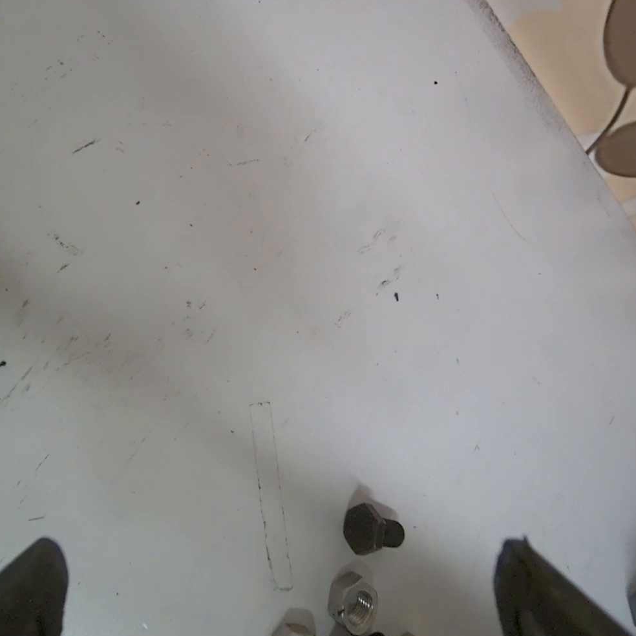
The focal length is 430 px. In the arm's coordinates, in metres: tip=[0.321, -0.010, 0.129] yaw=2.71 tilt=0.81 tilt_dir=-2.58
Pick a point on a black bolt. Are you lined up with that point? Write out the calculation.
Black bolt: pixel (371, 530)
Where the gripper would land if it went straight down: (146, 486)
Offset right in the picture ~ 0.114 m
Offset up in the picture ~ -0.028 m
Picture right, in the arm's axes = (cos(yaw), sin(yaw)) = (cos(2.71), sin(2.71)) = (-0.908, 0.418)
Picture up, in the arm's axes = (-sin(yaw), cos(yaw)) = (-0.418, -0.908)
Move = offset right * picture right + offset up * picture up = 0.114 * (-0.908, 0.418) + (-0.028) * (-0.418, -0.908) = (-0.092, 0.073) m
New position = tip + move = (0.321, -0.010) + (-0.092, 0.073) = (0.229, 0.063) m
Distance to move = sqrt((-0.092)**2 + 0.073**2) = 0.117 m
Lined up (within 0.02 m)? 0.117 >= 0.02, so no
